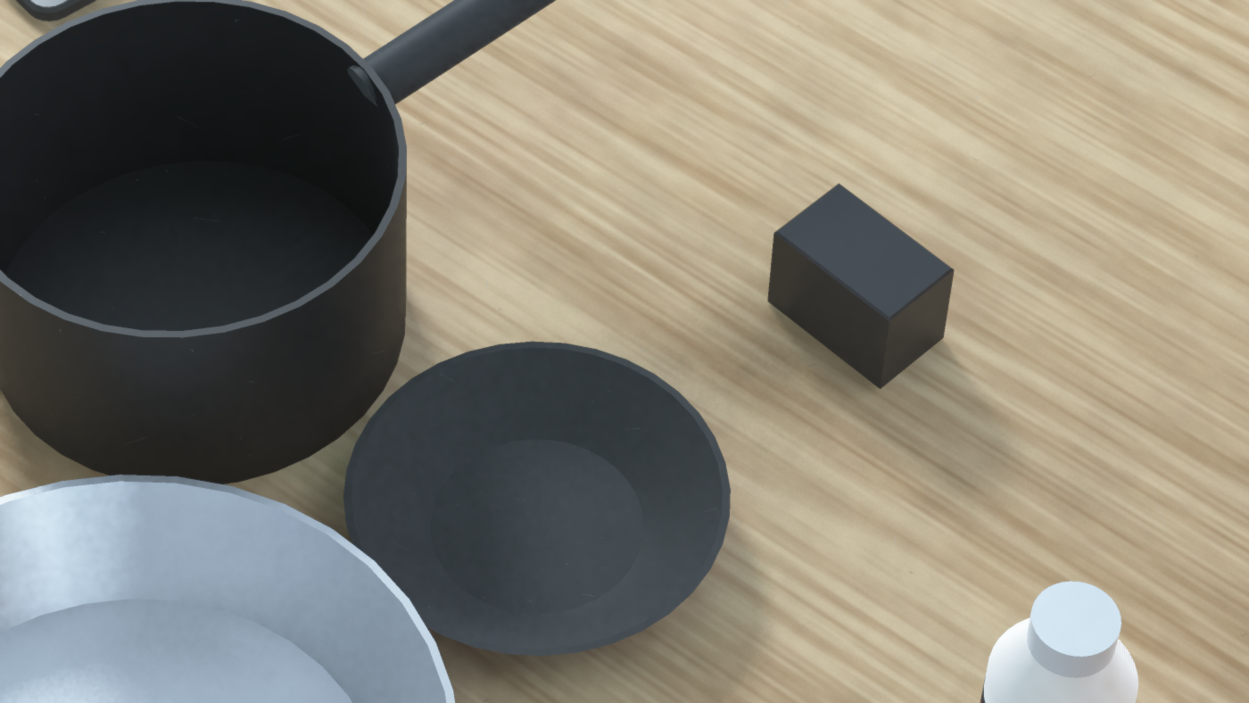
**Question:** What's the depth to the block @ [859, 285]?
**Answer:** Its depth is about 1.34 metres.

**Question:** What's the depth to the plate @ [539, 497]?
**Answer:** Its depth is about 1.32 metres.

**Question:** What's the depth to point [111, 661]?
**Answer:** Its depth is about 1.27 metres.

**Question:** What's the depth to the pot @ [209, 227]?
**Answer:** Its depth is about 1.40 metres.

